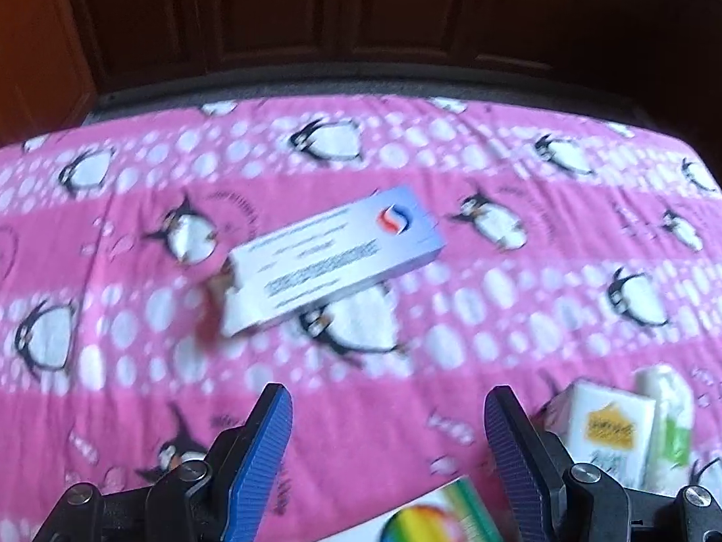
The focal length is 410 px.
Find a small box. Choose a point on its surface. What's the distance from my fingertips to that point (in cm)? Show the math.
Where the fingertips would meet: at (387, 404), depth ≈ 13.1 cm
Small box: at (332, 255), depth ≈ 20.4 cm
Forward = object depth − fingertip depth = 20.4 − 13.1 = 7.3 cm
Right of the fingertips ≈ -2.8 cm
Down from the fingertips ≈ -5.7 cm
Total distance = √(forward² + right² + down²) = √(7.3² + (-2.8)² + (-5.7)²) = 9.7 cm
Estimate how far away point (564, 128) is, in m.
0.320
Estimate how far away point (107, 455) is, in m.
0.156
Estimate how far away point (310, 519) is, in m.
0.160
